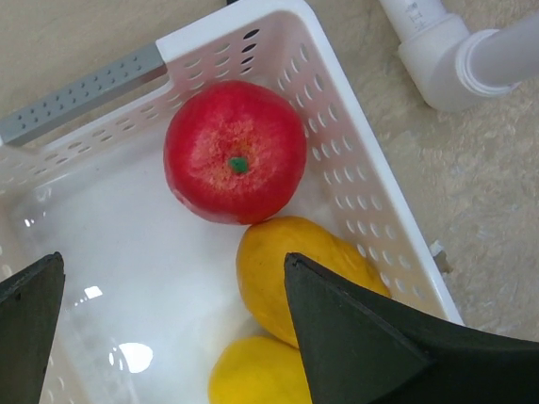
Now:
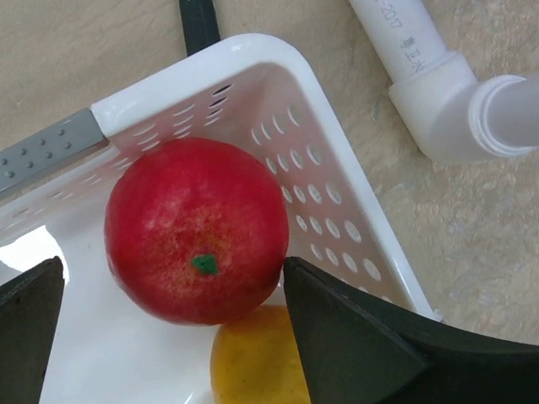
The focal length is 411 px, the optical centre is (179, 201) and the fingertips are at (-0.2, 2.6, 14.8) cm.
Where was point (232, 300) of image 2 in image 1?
[257, 195]
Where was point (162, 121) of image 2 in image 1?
[206, 58]
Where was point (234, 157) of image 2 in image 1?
[264, 92]
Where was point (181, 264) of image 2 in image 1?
[221, 164]
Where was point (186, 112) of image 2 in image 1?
[224, 53]
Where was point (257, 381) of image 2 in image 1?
[271, 263]
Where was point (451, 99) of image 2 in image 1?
[446, 52]
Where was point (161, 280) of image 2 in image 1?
[205, 175]
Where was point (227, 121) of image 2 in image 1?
[259, 74]
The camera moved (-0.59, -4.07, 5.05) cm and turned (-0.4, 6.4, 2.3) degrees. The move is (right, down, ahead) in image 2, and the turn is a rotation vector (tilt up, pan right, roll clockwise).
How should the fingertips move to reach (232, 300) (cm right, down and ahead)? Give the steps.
Same point in image 1: (257, 195)
Lens distortion: small
Corrected for the turn = (257, 195) rotated by (0.4, -6.4, -2.3) degrees = (210, 190)
Parallax in y = 190 - 300 = -110 px
Pixels from centre = 190 - 201 = -11 px
Depth = (focal length · move down - pixels from centre · move ahead) / parallax = (411 · (-4.07) - (-11) · 5.05) / (-110) = (-1672.77 - (-55.55)) / (-110) = -1617.22 / (-110) = 14.7 cm
Right of the camera = (x - centre x) · depth / focal length = (232 - 179) · 14.7 / 411 = 1.9 cm
Down from the camera = (y - centre y) · depth / focal length = (300 - 201) · 14.7 / 411 = 3.5 cm
Offset = (right, down, depth) - fingertips = (1.9, 3.5, 14.7) - (-0.2, 2.6, 14.8) = (2.1, 0.9, -0.1) cm
Would the fingertips close on that exact spot? maybe
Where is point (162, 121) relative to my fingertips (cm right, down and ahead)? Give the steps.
Same point in image 1: (206, 58)
Lens distortion: small
Corrected for the turn = (206, 58) rotated by (0.4, -6.4, -2.3) degrees = (154, 55)
Parallax in y = 55 - 121 = -66 px
Pixels from centre = 55 - 201 = -146 px
Depth = (focal length · move down - pixels from centre · move ahead) / parallax = (411 · (-4.07) - (-146) · 5.05) / (-66) = (-1672.77 - (-737.3)) / (-66) = -935.47 / (-66) = 14.2 cm
Right of the camera = (x - centre x) · depth / focal length = (162 - 179) · 14.2 / 411 = -0.6 cm
Down from the camera = (y - centre y) · depth / focal length = (121 - 201) · 14.2 / 411 = -2.8 cm
Offset = (right, down, depth) - fingertips = (-0.6, -2.8, 14.2) - (-0.2, 2.6, 14.8) = (-0.4, -5.4, -0.6) cm
Would the fingertips close on that exact spot? no
